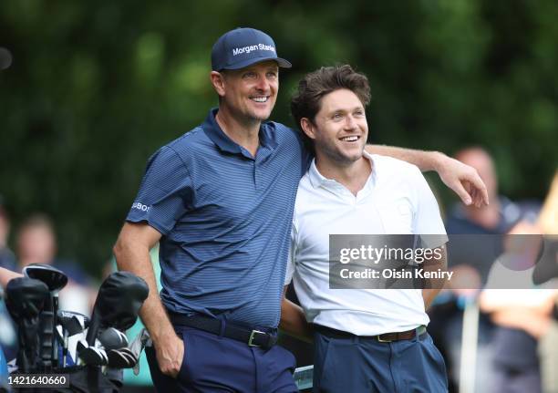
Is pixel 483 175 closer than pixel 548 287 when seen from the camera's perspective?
No

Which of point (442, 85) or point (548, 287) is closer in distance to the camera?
point (548, 287)

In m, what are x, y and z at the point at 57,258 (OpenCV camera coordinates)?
(-2.57, 0.72, 31.05)

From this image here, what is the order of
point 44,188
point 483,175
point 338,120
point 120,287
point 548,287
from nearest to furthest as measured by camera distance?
point 120,287 < point 338,120 < point 548,287 < point 483,175 < point 44,188

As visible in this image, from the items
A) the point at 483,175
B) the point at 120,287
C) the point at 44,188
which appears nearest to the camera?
the point at 120,287

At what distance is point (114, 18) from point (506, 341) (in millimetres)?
20375

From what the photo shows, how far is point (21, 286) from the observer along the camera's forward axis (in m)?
10.2

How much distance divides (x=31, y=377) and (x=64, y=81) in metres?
24.8

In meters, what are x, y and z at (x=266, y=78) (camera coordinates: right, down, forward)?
(-0.06, -0.54, 12.35)

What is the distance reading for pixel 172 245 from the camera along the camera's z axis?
11953 millimetres

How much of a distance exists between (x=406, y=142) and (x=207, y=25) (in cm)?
365

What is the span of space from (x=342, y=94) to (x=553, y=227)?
3.62 metres

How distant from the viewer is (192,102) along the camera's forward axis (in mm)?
35125

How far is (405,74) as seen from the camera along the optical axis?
1593 inches

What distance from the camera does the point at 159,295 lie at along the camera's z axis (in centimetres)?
1177

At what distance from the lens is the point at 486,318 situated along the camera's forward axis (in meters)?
16.9

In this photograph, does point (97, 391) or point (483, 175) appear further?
point (483, 175)

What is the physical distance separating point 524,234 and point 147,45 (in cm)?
1973

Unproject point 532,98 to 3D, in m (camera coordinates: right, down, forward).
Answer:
(3.78, -1.47, 39.69)

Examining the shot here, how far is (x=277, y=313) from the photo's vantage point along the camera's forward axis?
12016 millimetres

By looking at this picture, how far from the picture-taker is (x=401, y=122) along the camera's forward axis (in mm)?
39656

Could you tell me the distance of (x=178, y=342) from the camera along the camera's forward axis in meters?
11.6

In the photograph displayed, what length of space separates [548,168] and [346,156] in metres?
27.4
